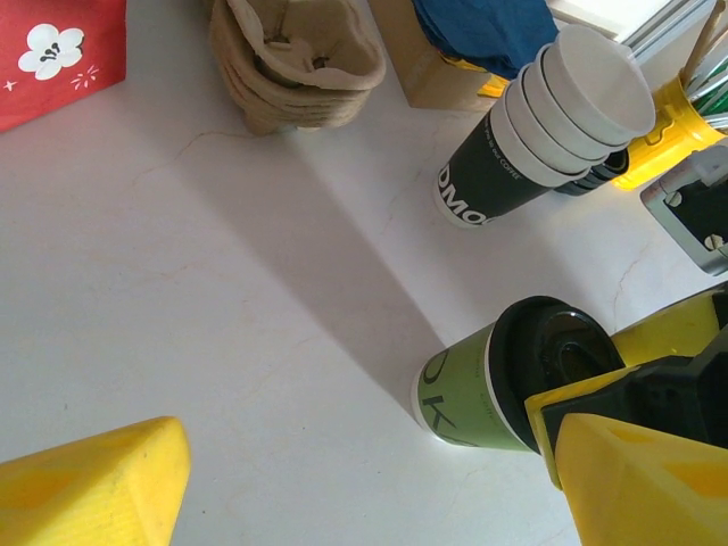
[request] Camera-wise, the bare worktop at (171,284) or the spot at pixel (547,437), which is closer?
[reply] the spot at pixel (547,437)
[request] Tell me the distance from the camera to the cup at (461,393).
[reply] 0.253 metres
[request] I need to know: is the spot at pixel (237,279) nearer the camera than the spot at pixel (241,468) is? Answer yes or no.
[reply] no
